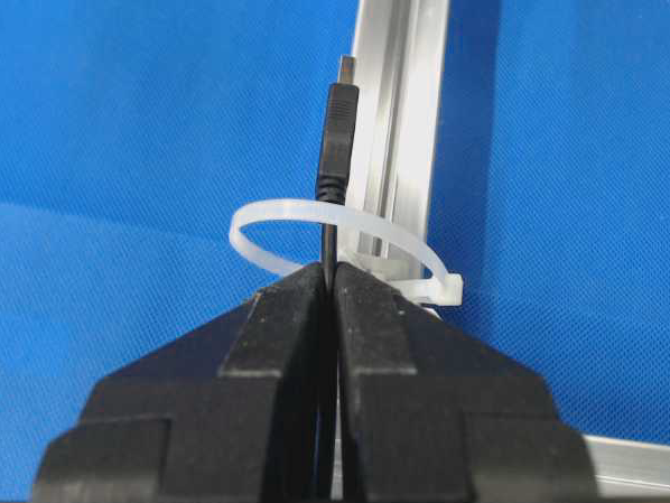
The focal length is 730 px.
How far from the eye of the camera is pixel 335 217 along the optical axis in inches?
6.54

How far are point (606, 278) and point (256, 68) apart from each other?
0.460 feet

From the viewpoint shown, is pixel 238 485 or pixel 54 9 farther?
pixel 54 9

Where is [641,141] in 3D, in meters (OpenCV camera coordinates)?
(0.107, -0.038, 0.254)

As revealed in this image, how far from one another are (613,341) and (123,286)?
0.154m

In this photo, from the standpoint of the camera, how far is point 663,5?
0.907 feet

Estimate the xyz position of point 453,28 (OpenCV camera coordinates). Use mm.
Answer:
(43, -82, 269)

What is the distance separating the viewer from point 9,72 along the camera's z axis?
26.0 centimetres

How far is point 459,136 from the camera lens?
25.3 cm

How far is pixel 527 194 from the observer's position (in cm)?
24.5

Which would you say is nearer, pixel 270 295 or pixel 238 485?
pixel 238 485

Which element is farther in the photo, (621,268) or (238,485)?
(621,268)

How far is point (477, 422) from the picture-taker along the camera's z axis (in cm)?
7.3

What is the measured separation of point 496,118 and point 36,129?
0.524 feet

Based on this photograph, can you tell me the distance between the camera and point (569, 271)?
0.770ft

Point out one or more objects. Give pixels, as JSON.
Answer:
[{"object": "thin black wire", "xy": [335, 139]}]

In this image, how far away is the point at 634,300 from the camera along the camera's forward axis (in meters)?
0.231

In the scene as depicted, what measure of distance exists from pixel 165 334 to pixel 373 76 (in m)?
0.102
